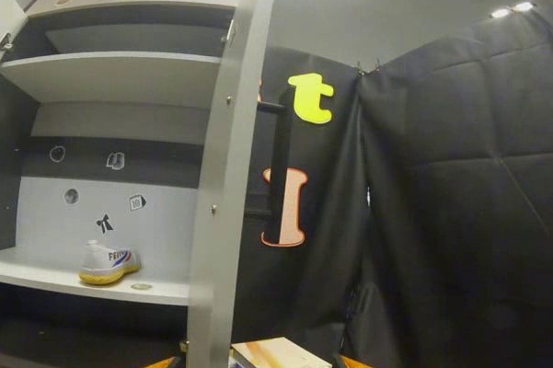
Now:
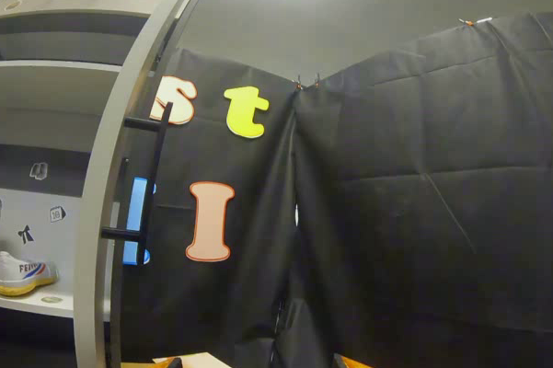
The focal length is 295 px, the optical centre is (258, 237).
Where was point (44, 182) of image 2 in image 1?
[122, 172]
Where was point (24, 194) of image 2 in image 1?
[101, 184]
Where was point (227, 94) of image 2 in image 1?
[292, 81]
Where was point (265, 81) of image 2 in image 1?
[327, 67]
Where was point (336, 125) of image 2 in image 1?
[404, 110]
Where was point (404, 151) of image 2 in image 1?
[474, 135]
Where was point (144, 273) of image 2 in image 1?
hidden
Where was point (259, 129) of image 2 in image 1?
[326, 115]
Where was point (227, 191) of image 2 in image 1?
[300, 177]
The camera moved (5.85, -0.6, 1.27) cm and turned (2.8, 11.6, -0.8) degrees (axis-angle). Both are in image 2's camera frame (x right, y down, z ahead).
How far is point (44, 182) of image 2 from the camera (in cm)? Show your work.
Match in image 1: (122, 172)
Lens distortion: too large to triangulate
Depth ~ 56.2 cm
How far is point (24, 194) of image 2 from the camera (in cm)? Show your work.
Match in image 1: (101, 184)
Lens distortion: too large to triangulate
Depth ~ 53.8 cm
